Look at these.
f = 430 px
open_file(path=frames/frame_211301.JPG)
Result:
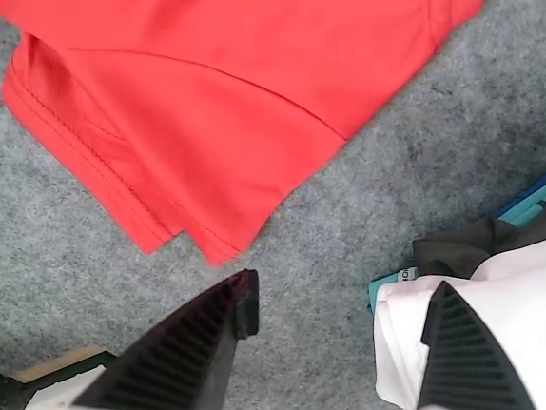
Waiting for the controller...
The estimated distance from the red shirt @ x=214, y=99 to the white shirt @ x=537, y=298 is 17 cm.
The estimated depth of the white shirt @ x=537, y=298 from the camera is 17 cm.
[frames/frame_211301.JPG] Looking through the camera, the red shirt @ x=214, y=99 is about 21 cm away.
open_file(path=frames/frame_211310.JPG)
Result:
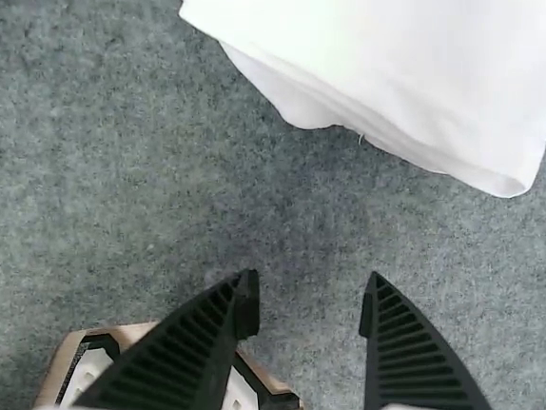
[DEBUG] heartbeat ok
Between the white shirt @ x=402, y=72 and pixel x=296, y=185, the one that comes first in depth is the white shirt @ x=402, y=72.
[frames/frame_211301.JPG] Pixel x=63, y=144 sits 22 cm from the camera.
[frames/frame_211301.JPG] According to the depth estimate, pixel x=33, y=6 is 20 cm from the camera.
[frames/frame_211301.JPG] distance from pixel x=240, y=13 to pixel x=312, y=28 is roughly 3 cm
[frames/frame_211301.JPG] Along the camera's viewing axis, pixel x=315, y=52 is 21 cm out.
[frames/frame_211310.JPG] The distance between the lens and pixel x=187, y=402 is 9 cm.
